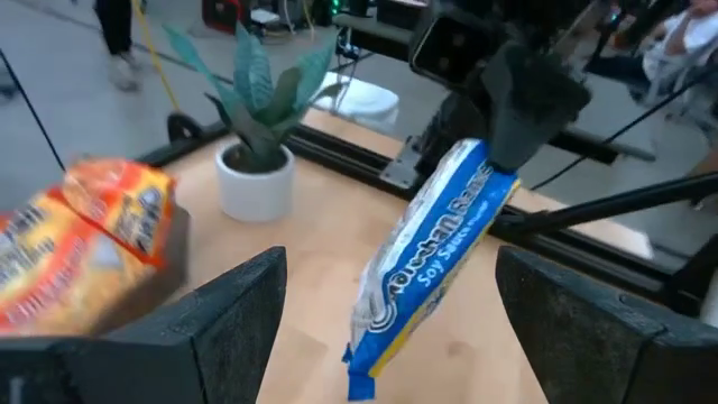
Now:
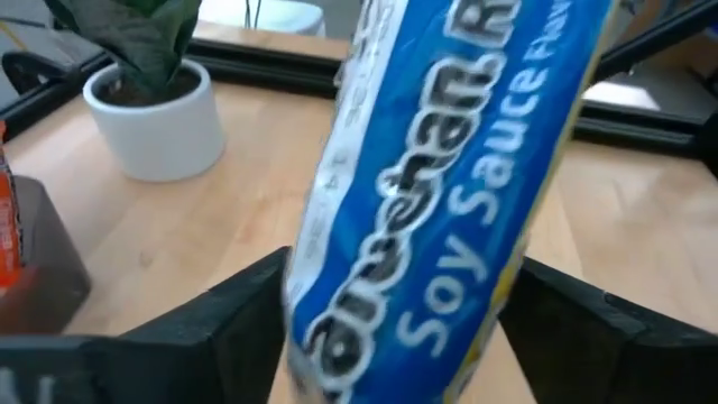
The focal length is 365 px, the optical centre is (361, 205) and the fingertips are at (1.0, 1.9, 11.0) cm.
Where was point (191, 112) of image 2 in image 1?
[277, 183]
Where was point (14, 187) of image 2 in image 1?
[173, 213]
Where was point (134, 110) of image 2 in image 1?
[242, 175]
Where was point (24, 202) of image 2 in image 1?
[175, 222]
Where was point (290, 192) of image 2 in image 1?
[325, 250]
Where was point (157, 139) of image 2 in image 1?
[250, 195]
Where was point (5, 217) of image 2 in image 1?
[164, 226]
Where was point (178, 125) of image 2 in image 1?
[266, 189]
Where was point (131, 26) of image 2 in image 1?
[258, 131]
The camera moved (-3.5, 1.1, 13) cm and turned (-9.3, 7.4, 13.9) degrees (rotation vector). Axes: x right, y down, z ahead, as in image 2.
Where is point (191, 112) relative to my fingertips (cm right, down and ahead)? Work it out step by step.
In image 1: (277, 183)
Lens distortion: small
Without the rotation = (277, 183) rotated by (9.3, -7.4, -13.9) degrees = (213, 149)
Disparity in y = 149 − 112 = 37 px
Pixels from centre = 149 − 205 = -56 px
Depth = (focal length × move down − pixels from centre × move ahead) / disparity = (365 × 1.1 − (-56) × 13) / 37 = (401.5 − (-728)) / 37 = 1129.5 / 37 = 30.5 cm
Right of the camera ≈ -14.4 cm
Down from the camera ≈ -7.8 cm
From the fingertips = (right, down, depth) − fingertips = (-14.4, -7.8, 30.5) − (1.0, 1.9, 11.0) = (-15.4, -9.7, 19.5) cm
Between the fingers? no
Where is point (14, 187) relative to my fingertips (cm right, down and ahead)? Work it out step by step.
In image 1: (173, 213)
Lens distortion: small
Without the rotation = (173, 213) rotated by (9.3, -7.4, -13.9) degrees = (110, 207)
Disparity in x = 110 − 14 = 96 px
Pixels from centre = 110 − 361 = -251 px
Depth = (focal length × move right − pixels from centre × move ahead) / disparity = (365 × (-3.5) − (-251) × 13) / 96 = (-1277.5 − (-3263)) / 96 = 1985.5 / 96 = 20.7 cm
Right of the camera ≈ -20.0 cm
Down from the camera ≈ -1.0 cm
From the fingertips = (right, down, depth) − fingertips = (-20.0, -1.0, 20.7) − (1.0, 1.9, 11.0) = (-21.0, -2.9, 9.7) cm
Between the fingers? no
